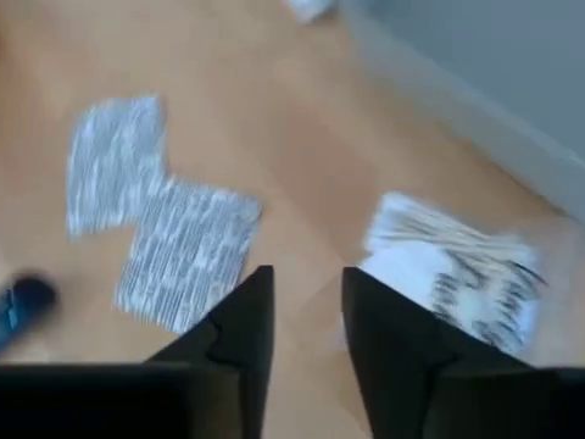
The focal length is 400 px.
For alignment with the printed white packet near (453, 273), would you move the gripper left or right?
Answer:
Easy: right.
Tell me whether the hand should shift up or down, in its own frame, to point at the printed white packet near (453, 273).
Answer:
It's down in the gripper's frame.
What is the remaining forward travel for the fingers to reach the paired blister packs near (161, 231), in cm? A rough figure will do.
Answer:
Roughly 14 cm ahead of the tips.
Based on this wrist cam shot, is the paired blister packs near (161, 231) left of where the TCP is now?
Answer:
yes
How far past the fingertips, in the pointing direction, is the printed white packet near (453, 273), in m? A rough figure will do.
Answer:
Around 0.07 m to go.
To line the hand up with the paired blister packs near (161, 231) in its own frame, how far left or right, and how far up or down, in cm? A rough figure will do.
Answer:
The gripper should go 8 cm to the left and 4 cm down.
